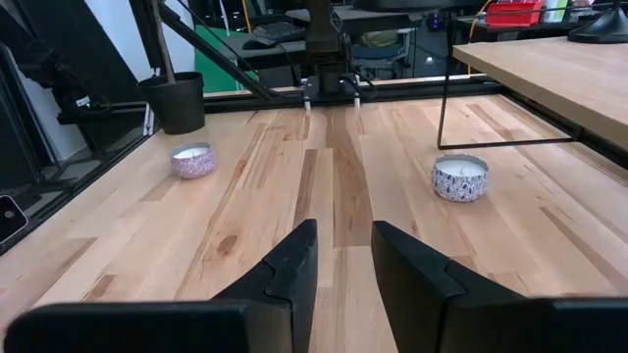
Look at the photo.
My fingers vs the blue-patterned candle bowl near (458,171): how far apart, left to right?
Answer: Right by 6 inches
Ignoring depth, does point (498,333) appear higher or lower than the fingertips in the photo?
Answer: Lower
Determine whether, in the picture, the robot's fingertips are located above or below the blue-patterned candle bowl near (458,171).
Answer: Below
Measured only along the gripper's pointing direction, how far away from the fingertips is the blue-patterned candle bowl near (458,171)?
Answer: 10 inches
